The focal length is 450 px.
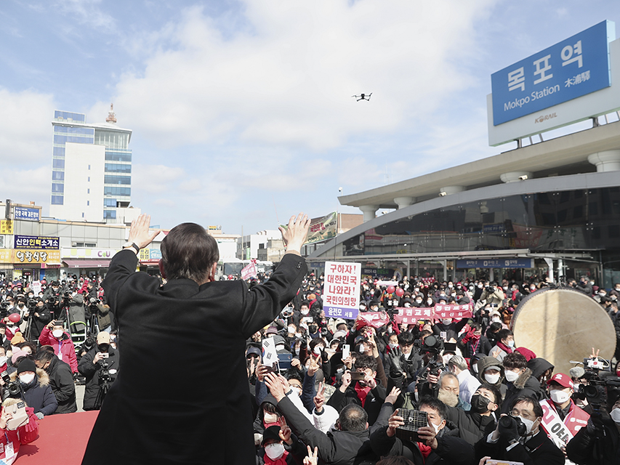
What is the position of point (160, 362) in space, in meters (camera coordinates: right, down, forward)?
(-0.52, 0.45, 1.54)

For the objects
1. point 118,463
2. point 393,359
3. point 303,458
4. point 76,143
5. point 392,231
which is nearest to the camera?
point 118,463

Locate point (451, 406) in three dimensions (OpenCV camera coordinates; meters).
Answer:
(1.37, 1.69, 4.40)

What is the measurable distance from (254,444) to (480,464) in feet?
6.93

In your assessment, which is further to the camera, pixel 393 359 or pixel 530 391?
pixel 393 359

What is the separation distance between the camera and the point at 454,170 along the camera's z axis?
33.1 meters

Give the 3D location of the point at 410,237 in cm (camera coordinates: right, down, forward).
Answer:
(747, 41, 3373)

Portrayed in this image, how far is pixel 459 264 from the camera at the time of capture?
28.3m

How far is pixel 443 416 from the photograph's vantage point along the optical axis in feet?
11.9

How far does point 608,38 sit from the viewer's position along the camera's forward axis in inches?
898

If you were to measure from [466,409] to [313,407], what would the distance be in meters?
1.62

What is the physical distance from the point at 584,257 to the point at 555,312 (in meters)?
18.0

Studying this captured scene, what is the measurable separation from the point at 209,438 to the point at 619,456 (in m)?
3.06

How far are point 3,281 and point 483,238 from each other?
3264 centimetres

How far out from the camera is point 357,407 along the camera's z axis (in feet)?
11.9

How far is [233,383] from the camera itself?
160 cm

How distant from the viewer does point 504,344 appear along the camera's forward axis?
287 inches

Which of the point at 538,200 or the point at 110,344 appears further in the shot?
the point at 538,200

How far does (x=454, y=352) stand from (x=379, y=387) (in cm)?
229

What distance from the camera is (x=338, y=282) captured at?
10221mm

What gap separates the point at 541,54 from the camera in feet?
86.5

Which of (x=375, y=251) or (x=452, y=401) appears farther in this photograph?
(x=375, y=251)

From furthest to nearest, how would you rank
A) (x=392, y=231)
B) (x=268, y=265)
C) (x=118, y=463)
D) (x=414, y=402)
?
(x=268, y=265), (x=392, y=231), (x=414, y=402), (x=118, y=463)
